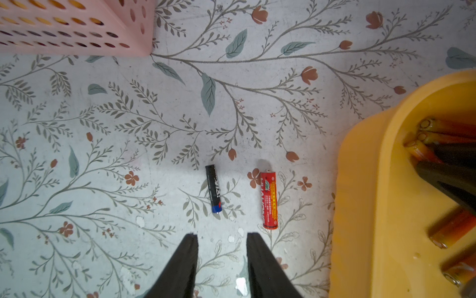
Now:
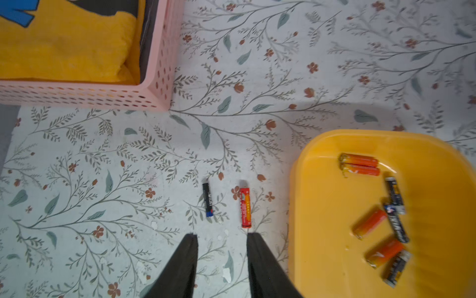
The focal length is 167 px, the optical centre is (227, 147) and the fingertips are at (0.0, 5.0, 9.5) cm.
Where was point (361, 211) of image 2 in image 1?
[443, 208]
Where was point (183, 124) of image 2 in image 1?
[174, 76]
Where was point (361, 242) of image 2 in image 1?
[441, 250]
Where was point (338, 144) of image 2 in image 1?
[435, 103]
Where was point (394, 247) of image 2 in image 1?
out of view
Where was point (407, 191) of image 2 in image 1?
out of view
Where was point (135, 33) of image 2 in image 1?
out of view
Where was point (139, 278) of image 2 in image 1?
[125, 288]
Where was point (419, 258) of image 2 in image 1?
out of view
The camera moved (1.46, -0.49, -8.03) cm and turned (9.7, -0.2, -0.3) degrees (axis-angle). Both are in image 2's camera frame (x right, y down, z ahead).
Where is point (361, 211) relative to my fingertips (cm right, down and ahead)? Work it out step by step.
Same point in image 1: (443, 208)
Lens distortion: small
Corrected for the turn = (443, 208) rotated by (-9.7, 0.2, 0.3) degrees = (462, 244)
Parallax in x = 462 − 361 = 101 px
Pixels from centre = 462 − 227 = 235 px
Depth = (focal length × move right − pixels from centre × move ahead) ÷ parallax = (167 × 1.46 − 235 × (-8.03)) ÷ 101 = (243.82 − (-1887.05)) ÷ 101 = 2130.87 ÷ 101 = 21.1 cm
Right of the camera ≈ 17.2 cm
Down from the camera ≈ 7.6 cm
From the fingertips = (right, down, depth) − fingertips = (17.2, 7.6, 21.1) − (0.0, 5.0, 9.5) = (17.2, 2.6, 11.6) cm
Between the fingers? no
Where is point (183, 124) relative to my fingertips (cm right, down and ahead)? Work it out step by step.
Same point in image 1: (174, 76)
Lens distortion: small, but non-square pixels can throw off triangulation
Depth by eye ≈ 26.4 cm
Right of the camera ≈ -6.8 cm
Down from the camera ≈ -3.4 cm
From the fingertips = (right, down, depth) − fingertips = (-6.8, -3.4, 26.4) − (0.0, 5.0, 9.5) = (-6.8, -8.4, 16.9) cm
Between the fingers? no
